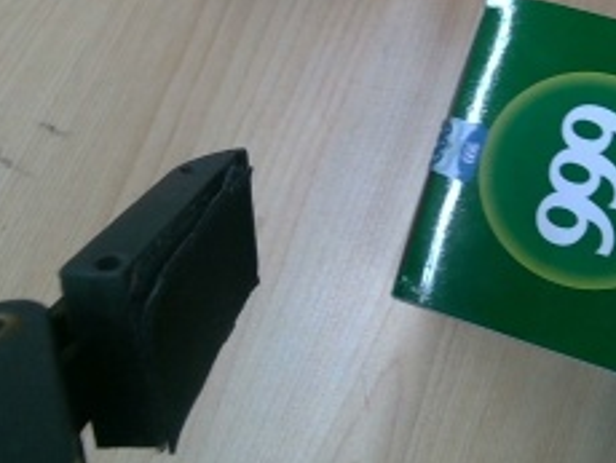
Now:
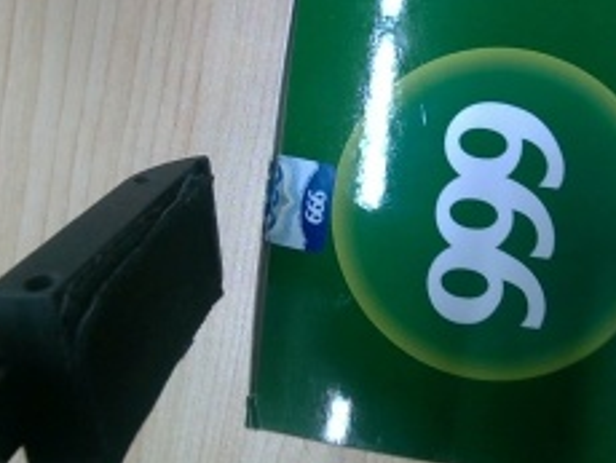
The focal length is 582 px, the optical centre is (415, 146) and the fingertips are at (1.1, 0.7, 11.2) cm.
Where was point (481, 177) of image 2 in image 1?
[582, 150]
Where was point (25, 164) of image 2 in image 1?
[198, 132]
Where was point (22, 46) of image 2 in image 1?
[219, 49]
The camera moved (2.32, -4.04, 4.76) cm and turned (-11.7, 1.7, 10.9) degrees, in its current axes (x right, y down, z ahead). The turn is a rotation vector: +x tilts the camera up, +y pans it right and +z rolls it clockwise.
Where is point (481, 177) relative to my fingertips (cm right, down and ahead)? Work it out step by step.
Same point in image 1: (582, 150)
Lens distortion: small
Without the rotation = (582, 150) rotated by (11.7, -1.7, -10.9) degrees = (554, 0)
Shift in y = 0 - 177 = -177 px
Pixels from centre = 0 - 146 = -146 px
Depth = (focal length × move down - pixels from centre × move ahead) / shift = (582 × (-4.04) - (-146) × 4.76) / (-177) = (-2351.28 - (-694.96)) / (-177) = -1656.32 / (-177) = 9.4 cm
Right of the camera = (x - centre x) × depth / focal length = (481 - 415) × 9.4 / 582 = 1.1 cm
Down from the camera = (y - centre y) × depth / focal length = (177 - 146) × 9.4 / 582 = 0.5 cm
Offset = (right, down, depth) - fingertips = (1.1, 0.5, 9.4) - (1.1, 0.7, 11.2) = (0.0, -0.2, -1.8) cm
Between the fingers? yes
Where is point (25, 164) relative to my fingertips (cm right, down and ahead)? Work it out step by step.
Same point in image 1: (198, 132)
Lens distortion: small
Without the rotation = (198, 132) rotated by (11.7, -1.7, -10.9) degrees = (164, 56)
Shift in x = 164 - 25 = 139 px
Pixels from centre = 164 - 415 = -251 px
Depth = (focal length × move right - pixels from centre × move ahead) / shift = (582 × 2.32 - (-251) × 4.76) / 139 = (1350.24 - (-1194.76)) / 139 = 2545 / 139 = 18.3 cm
Right of the camera = (x - centre x) × depth / focal length = (25 - 415) × 18.3 / 582 = -12.3 cm
Down from the camera = (y - centre y) × depth / focal length = (164 - 146) × 18.3 / 582 = 0.6 cm
Offset = (right, down, depth) - fingertips = (-12.3, 0.6, 18.3) - (1.1, 0.7, 11.2) = (-13.4, -0.1, 7.1) cm
Between the fingers? no
